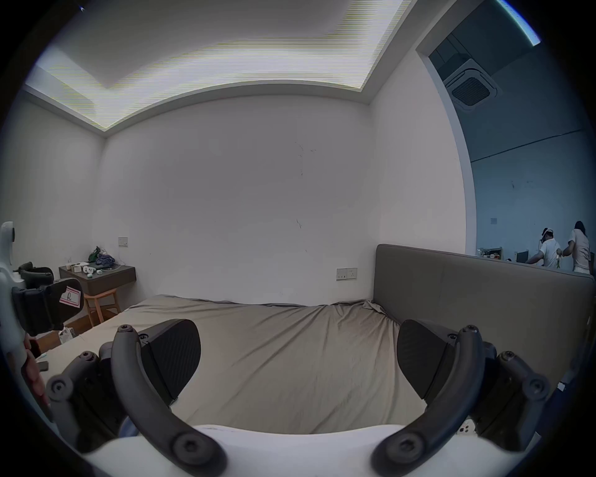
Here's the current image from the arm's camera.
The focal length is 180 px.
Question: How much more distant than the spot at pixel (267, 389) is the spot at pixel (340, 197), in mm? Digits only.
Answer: 845

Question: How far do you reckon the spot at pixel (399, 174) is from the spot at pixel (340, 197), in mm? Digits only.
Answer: 492

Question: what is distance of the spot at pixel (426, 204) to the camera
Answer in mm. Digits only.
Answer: 825

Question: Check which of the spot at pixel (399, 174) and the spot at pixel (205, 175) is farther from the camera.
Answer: spot at pixel (205, 175)

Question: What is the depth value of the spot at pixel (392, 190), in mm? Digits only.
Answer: 1175

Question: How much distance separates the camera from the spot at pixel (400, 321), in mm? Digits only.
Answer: 930

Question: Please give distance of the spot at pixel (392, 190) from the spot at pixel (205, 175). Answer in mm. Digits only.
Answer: 1477

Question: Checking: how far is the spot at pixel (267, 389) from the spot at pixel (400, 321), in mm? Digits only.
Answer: 881

